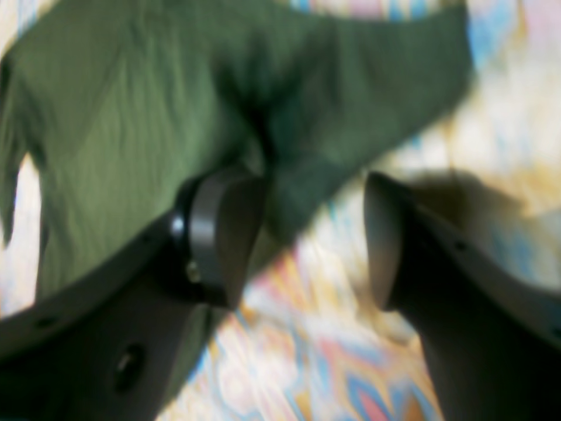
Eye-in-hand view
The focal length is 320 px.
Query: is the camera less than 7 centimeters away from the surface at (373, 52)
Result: No
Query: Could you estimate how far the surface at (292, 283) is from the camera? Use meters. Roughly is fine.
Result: Roughly 0.14 meters
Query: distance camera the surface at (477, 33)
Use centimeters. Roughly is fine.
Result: Roughly 8 centimeters
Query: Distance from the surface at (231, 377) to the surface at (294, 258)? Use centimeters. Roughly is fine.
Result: Roughly 9 centimeters
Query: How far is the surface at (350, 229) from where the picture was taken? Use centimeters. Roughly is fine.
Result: Roughly 11 centimeters
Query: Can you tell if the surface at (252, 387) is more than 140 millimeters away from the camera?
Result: Yes
